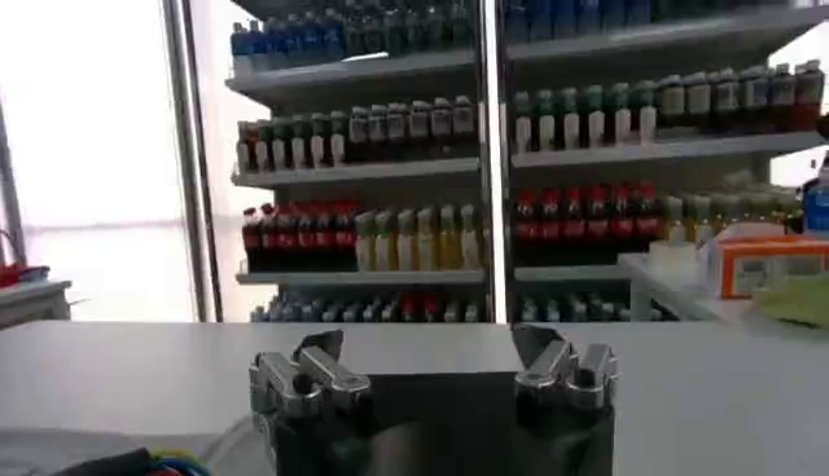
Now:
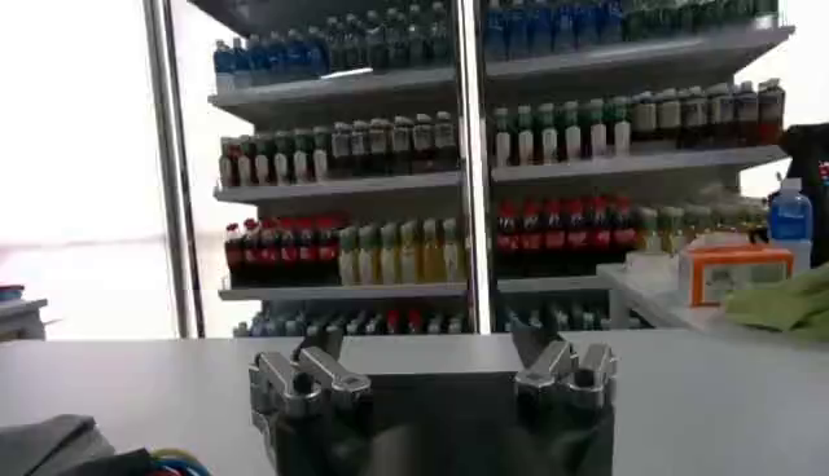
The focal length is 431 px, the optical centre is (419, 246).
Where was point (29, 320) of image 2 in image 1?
[54, 300]
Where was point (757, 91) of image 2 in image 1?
[794, 73]
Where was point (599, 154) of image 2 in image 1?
[622, 140]
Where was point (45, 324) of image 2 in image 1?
[71, 304]
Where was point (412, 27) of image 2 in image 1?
[431, 9]
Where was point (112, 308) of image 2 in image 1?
[133, 290]
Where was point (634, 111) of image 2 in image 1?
[661, 96]
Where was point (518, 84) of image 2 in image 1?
[540, 67]
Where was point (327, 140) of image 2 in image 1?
[344, 125]
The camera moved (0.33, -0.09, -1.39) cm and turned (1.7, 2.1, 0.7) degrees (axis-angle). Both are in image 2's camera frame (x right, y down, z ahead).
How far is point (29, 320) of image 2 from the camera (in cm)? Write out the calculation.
In image 1: (54, 300)
Lens distortion: small
Without the rotation = (54, 300) rotated by (-1.7, -2.1, -0.7) degrees = (25, 320)
Parallax in x = 25 - 29 = -4 px, too small to triangulate
Depth by eye ~ 122.2 cm
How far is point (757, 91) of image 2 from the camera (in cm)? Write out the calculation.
In image 1: (794, 73)
Lens distortion: small
Without the rotation = (794, 73) rotated by (-1.7, -2.1, -0.7) degrees = (761, 88)
Parallax in x = 761 - 757 = 4 px, too small to triangulate
Depth by eye ~ 125.7 cm
